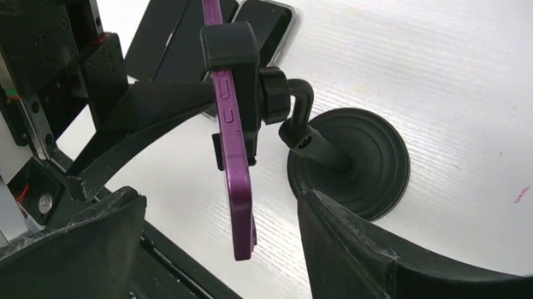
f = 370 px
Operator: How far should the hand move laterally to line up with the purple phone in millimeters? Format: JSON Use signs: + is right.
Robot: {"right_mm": 3}
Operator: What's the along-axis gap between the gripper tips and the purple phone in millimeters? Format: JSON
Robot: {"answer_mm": 20}
